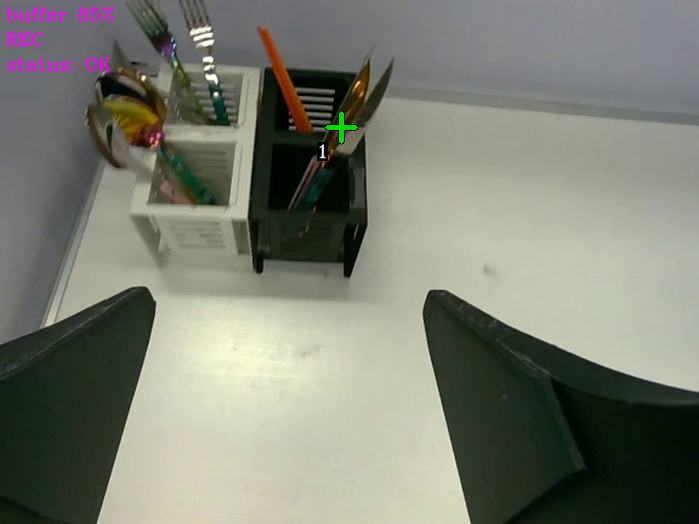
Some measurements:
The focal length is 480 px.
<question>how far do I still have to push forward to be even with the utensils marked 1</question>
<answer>The forward distance from the fingertips along the approach axis to the utensils marked 1 is 27 cm.</answer>
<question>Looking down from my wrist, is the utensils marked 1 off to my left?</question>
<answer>no</answer>
